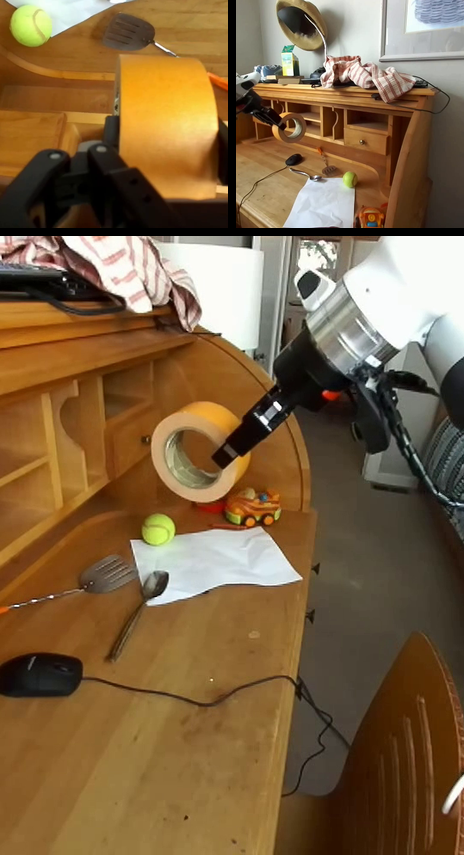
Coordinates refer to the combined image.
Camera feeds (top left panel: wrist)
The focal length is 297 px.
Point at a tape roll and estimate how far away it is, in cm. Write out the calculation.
Location: (167, 117)
Opposite edges: (119, 127), (217, 127)
Size in pixels = 217 − 119 = 98 px
Actual size ≈ 4.8 cm
Distance = focal length × actual size ÷ size in pixels = 297 × 4.8 ÷ 98 = 14.5 cm
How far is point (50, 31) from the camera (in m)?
0.458
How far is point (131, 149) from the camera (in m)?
0.140
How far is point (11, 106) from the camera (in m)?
0.634
